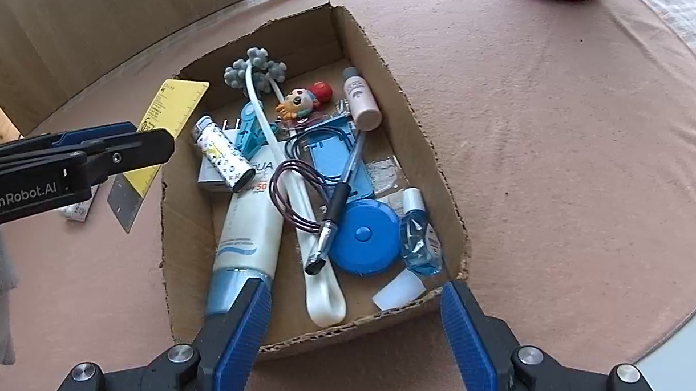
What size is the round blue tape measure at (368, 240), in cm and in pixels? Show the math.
Real size ≈ 4.8 cm
Opposite edges: (356, 274), (383, 203)
Size in pixels = √((383 - 356)² + (274 - 203)²) = 76 px
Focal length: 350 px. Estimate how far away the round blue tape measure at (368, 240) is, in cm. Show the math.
Distance from the camera = focal length · real size / size in pixels = 350 · 4.8 / 76 = 22.1 cm
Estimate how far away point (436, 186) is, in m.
0.191
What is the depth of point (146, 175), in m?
0.177
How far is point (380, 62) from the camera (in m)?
0.233
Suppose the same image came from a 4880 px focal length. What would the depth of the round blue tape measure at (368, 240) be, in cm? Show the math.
Distance from the camera = focal length · real size / size in pixels = 4880 · 4.8 / 76 = 308.2 cm
